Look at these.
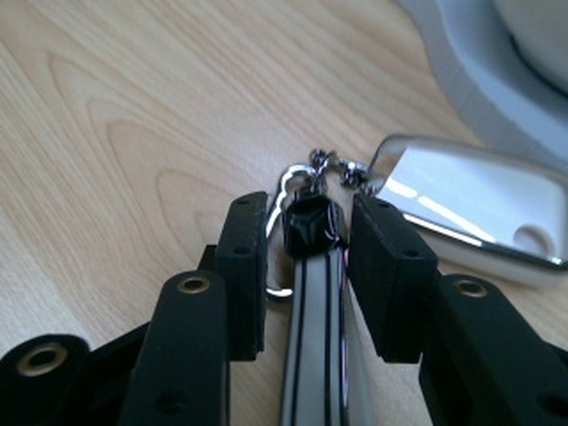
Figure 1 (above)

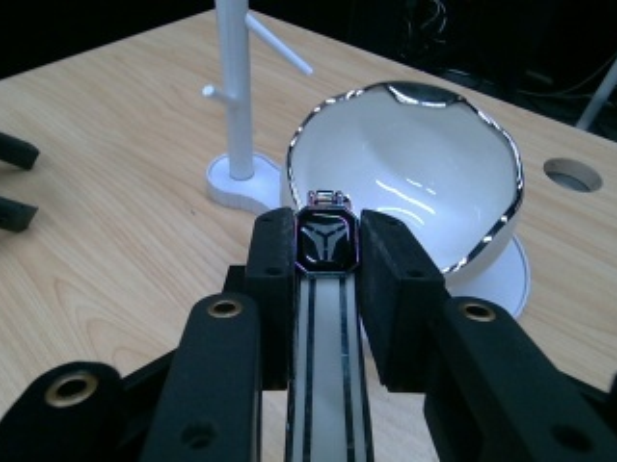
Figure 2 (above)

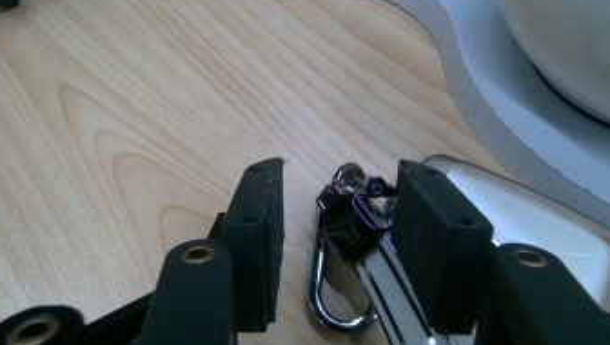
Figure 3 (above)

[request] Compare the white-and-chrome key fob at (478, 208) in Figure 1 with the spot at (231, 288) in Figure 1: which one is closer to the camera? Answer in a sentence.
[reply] The spot at (231, 288) in Figure 1 is closer to the camera.
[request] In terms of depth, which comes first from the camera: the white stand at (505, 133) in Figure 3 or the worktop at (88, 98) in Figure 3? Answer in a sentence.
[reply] The white stand is closer.
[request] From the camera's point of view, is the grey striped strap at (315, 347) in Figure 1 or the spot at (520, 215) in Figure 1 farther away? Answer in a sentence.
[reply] The spot at (520, 215) in Figure 1, it's more distant.
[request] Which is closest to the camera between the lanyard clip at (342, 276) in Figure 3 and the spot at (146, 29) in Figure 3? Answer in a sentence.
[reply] The lanyard clip at (342, 276) in Figure 3 is closer.
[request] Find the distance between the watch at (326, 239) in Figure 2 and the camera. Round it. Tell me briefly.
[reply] Approximately 11 cm.
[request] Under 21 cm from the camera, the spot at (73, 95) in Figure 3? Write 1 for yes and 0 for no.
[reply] 1
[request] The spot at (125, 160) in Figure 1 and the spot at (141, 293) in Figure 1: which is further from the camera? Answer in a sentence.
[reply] The more distant is the spot at (125, 160) in Figure 1.
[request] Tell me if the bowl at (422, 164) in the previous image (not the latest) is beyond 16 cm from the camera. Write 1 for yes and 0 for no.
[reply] 1
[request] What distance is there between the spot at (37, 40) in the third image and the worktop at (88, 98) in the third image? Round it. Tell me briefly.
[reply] About 5 cm apart.
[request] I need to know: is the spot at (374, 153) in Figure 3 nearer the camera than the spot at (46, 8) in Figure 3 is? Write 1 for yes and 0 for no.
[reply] 1
